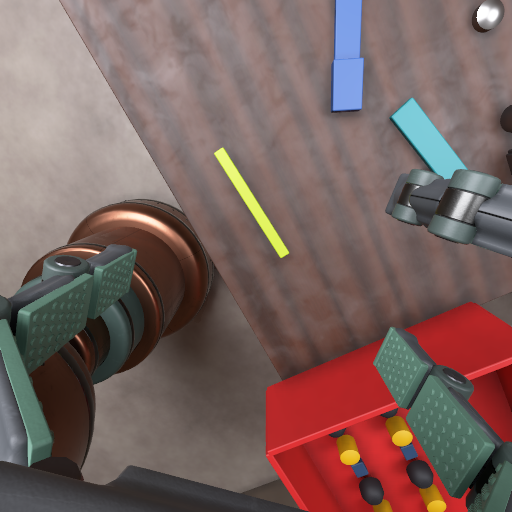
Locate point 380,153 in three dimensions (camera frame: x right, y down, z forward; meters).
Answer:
(0.173, -0.142, 0.436)

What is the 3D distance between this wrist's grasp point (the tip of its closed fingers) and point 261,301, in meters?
0.339

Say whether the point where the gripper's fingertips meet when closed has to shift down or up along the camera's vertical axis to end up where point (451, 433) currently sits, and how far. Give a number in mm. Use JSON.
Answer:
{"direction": "down", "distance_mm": 34}

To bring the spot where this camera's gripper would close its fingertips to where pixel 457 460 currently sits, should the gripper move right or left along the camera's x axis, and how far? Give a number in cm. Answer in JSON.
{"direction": "right", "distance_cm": 6.5}

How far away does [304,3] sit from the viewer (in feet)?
1.280

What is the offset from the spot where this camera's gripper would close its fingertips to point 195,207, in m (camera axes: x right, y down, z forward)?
(-0.092, -0.100, 0.297)

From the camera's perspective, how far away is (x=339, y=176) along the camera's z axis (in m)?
0.446

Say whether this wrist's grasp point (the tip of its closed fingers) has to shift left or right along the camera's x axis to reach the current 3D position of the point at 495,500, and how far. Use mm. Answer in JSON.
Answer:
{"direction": "right", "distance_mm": 57}

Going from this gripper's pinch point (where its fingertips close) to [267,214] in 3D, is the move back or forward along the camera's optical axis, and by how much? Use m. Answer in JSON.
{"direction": "forward", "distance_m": 0.297}

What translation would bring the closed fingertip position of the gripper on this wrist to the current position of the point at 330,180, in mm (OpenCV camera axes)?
(104, -136, 280)

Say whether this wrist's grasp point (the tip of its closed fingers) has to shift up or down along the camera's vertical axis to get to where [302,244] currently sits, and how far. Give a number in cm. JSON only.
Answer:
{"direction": "up", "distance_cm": 4.5}

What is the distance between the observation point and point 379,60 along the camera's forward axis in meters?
0.405

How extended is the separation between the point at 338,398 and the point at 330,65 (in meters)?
0.452

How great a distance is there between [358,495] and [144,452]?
51.78 inches

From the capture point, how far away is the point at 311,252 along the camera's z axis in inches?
18.84

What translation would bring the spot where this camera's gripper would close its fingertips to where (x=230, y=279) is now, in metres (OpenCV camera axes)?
(-0.042, 0.009, 0.327)

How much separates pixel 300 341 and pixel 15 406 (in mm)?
488

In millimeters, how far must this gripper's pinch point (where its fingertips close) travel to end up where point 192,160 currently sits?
336

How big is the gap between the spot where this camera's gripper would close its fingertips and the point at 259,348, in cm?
125.9

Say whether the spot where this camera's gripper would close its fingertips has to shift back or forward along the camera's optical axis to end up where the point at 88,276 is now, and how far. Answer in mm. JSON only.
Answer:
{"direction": "back", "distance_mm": 48}
